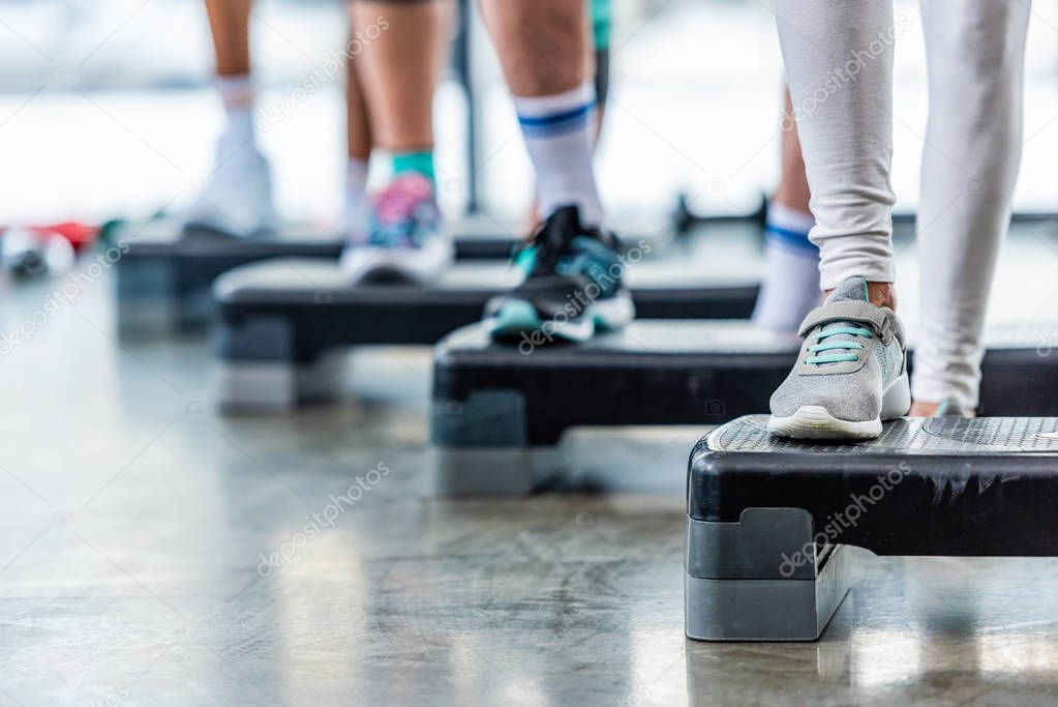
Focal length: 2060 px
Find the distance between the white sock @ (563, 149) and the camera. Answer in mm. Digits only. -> 2152
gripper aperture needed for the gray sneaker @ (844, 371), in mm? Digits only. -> 93
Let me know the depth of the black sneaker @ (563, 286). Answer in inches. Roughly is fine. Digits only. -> 80
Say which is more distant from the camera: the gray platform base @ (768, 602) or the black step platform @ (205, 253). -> black step platform
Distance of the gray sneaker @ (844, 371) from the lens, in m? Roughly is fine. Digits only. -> 1.60
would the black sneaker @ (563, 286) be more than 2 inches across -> Yes
